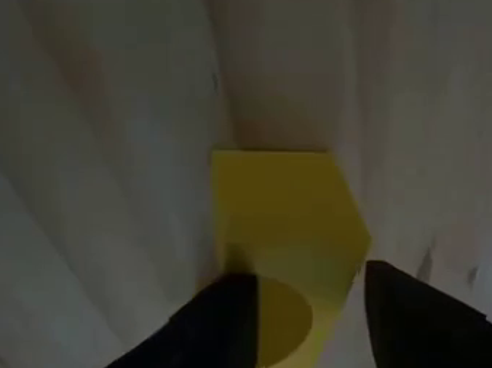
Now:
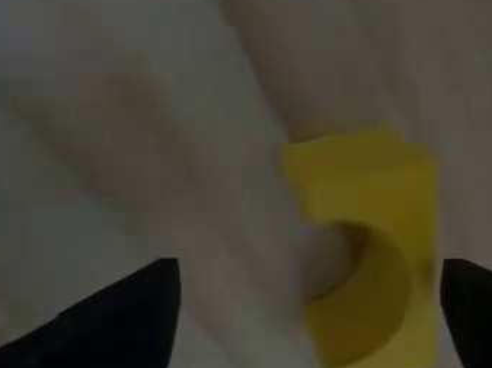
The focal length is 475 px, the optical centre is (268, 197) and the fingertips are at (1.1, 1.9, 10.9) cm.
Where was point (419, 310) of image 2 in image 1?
[320, 328]
